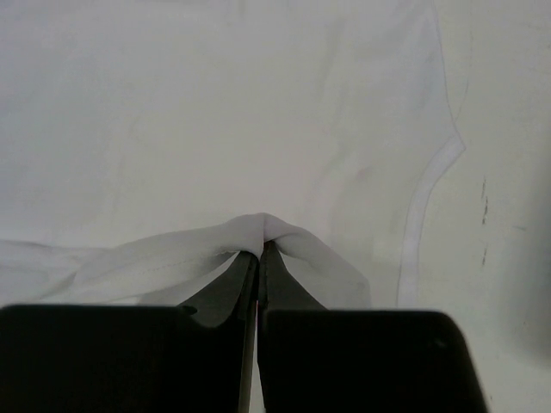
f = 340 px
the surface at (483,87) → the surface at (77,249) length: 348 millimeters
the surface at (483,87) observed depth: 265 millimeters
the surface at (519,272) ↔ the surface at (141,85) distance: 336 millimeters
